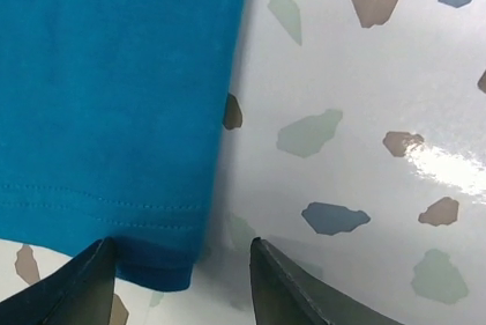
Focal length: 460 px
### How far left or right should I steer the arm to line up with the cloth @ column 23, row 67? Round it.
2 inches left

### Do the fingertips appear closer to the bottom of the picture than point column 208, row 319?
no

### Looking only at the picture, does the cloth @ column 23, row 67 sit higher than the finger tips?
yes

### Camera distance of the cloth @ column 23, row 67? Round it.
about 6 inches

